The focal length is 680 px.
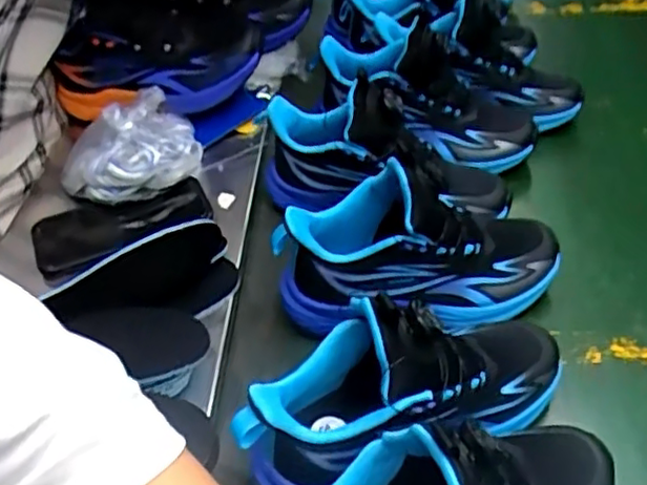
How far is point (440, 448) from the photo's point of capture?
336 millimetres

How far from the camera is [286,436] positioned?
40.9 centimetres

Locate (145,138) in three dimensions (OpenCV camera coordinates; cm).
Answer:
(-17.9, -10.5, 68.6)

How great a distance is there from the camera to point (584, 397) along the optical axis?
52.7 cm

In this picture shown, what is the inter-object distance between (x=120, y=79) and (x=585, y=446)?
583mm

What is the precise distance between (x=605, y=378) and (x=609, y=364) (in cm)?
1.4

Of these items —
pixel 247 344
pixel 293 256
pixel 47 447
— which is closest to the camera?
pixel 47 447

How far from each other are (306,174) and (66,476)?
0.435 metres

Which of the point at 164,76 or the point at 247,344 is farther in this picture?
the point at 164,76

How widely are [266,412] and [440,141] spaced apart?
0.386 metres

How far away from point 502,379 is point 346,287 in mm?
138

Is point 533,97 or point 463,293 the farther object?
point 533,97

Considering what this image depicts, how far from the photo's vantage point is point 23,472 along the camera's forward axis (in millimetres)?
245

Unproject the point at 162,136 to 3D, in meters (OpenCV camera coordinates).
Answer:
(-0.164, -0.107, 0.694)

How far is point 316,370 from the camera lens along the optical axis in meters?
0.467

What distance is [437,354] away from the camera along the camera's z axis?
436 mm

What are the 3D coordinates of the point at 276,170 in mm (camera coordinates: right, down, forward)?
(-46, -71, 673)

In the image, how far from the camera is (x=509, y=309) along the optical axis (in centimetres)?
56.7

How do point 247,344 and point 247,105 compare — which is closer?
point 247,344

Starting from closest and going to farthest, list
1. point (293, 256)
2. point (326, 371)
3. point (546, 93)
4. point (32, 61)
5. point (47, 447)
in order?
point (47, 447) < point (326, 371) < point (293, 256) < point (32, 61) < point (546, 93)

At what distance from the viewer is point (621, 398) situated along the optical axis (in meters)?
0.522

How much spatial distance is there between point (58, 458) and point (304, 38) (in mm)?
795

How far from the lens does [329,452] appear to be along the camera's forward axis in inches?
16.46
